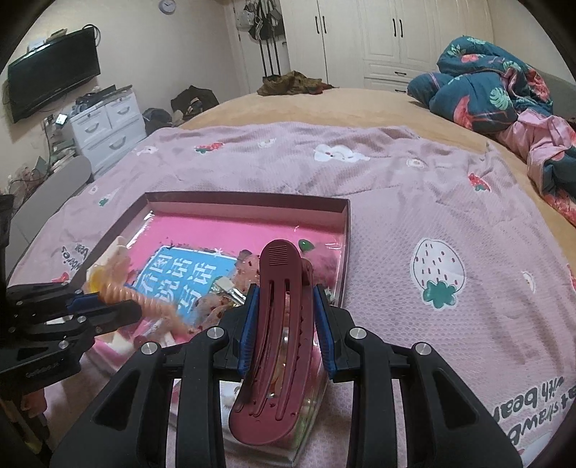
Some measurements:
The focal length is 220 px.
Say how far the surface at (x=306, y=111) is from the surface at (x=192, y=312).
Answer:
28.5in
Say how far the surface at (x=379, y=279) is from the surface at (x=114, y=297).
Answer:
8.6in
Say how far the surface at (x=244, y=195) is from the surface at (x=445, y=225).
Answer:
9.3in
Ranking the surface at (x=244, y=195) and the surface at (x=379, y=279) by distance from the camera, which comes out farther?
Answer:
the surface at (x=244, y=195)
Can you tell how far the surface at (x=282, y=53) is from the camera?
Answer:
87.9in
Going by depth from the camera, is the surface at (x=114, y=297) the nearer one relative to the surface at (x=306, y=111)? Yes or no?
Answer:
yes
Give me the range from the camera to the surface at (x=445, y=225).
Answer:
7.9in
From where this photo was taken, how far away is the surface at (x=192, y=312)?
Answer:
6.9in
